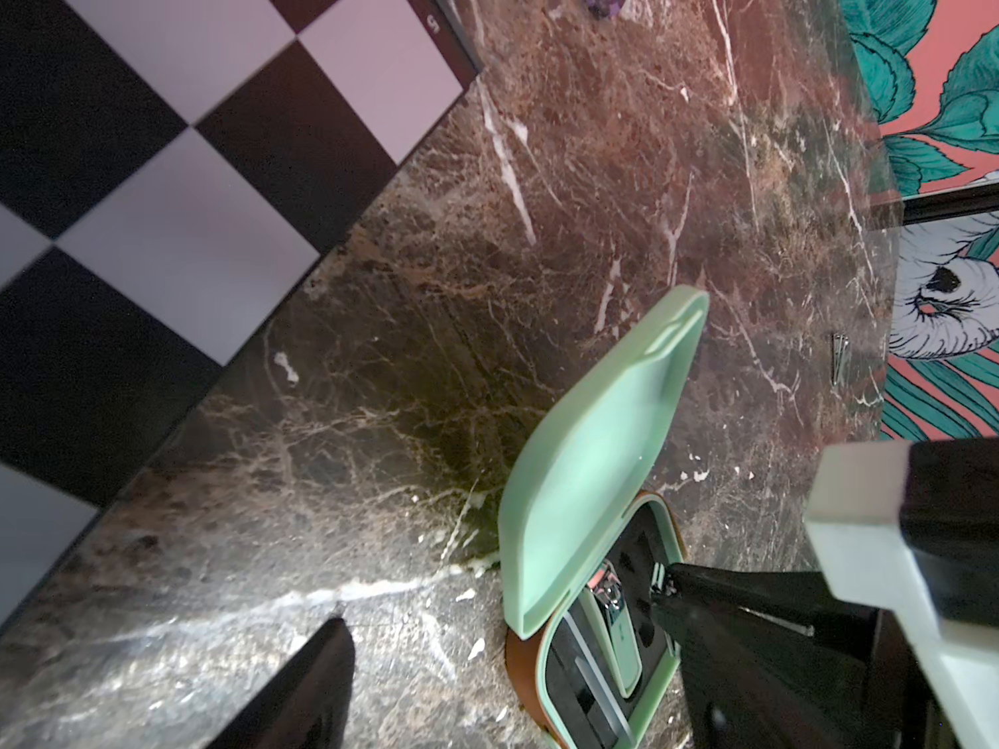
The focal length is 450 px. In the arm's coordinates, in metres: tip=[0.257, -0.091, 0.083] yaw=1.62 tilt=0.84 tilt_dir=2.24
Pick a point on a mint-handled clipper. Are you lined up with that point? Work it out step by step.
Mint-handled clipper: pixel (602, 600)
Where the gripper would land if lowered vertically: (372, 547)
Error right in the image: about 0.100 m
Error up in the image: about -0.043 m
Image right, in the arm's axes = (cos(yaw), sin(yaw)) = (cos(1.62), sin(1.62)) = (-0.049, 0.999)
Image up, in the arm's axes = (-sin(yaw), cos(yaw)) = (-0.999, -0.049)
Move = error right * image right + error up * image up = 0.100 * (-0.049, 0.999) + (-0.043) * (-0.999, -0.049) = (0.038, 0.102) m
New position = tip + move = (0.257, -0.091) + (0.038, 0.102) = (0.295, 0.011) m
Distance to move = sqrt(0.038^2 + 0.102^2) = 0.109 m
Lined up (within 0.02 m)? 0.109 >= 0.02, so no
